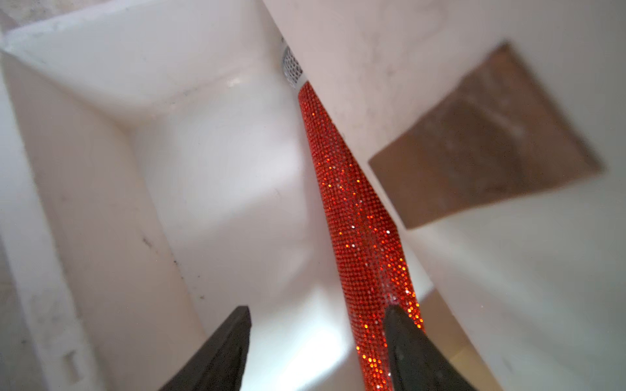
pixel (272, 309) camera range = 144 mm.
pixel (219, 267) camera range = 144 mm.
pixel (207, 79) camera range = 150 mm.
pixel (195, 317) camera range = 135 mm.
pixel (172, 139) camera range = 151 mm.
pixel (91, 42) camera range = 99 mm.
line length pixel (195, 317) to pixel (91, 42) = 143 mm.
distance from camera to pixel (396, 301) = 114 mm.
